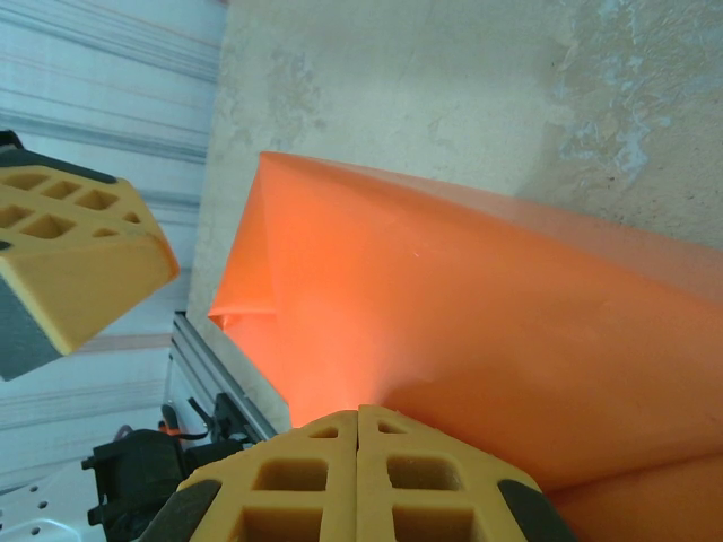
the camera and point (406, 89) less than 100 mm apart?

No

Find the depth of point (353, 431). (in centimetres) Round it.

~8 cm

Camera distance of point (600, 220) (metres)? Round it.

~0.19 m

